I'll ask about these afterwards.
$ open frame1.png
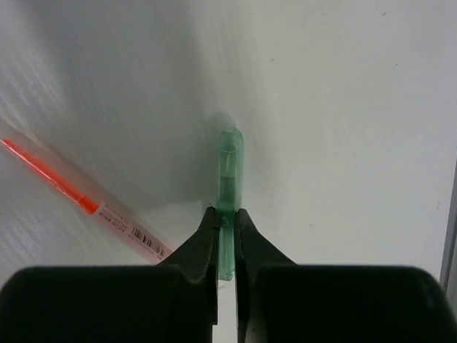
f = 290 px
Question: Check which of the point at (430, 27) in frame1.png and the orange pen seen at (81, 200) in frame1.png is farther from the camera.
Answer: the point at (430, 27) in frame1.png

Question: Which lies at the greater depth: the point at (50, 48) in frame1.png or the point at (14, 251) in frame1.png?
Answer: the point at (14, 251) in frame1.png

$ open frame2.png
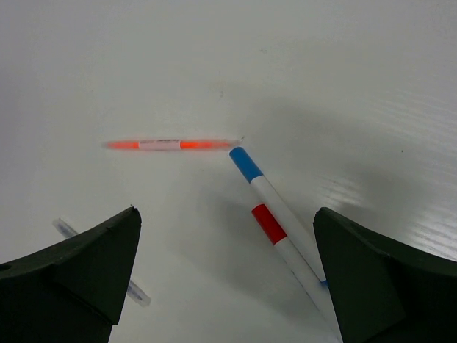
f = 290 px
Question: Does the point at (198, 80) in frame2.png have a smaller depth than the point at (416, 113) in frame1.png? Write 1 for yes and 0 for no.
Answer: 0

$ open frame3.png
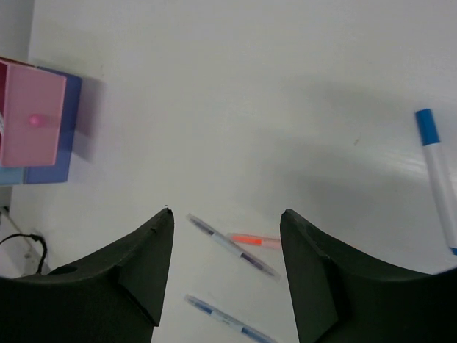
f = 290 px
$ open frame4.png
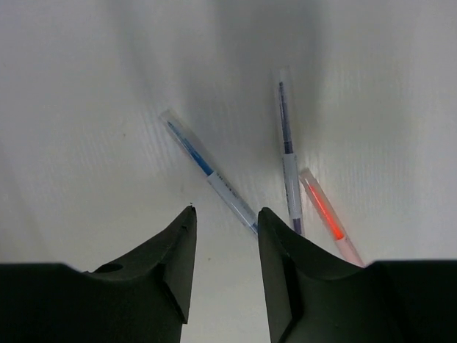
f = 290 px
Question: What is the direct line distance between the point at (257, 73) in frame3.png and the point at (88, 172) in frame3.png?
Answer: roughly 0.401 meters

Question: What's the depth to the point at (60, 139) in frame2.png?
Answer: roughly 0.339 meters

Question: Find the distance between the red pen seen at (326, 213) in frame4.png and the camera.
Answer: roughly 0.205 meters

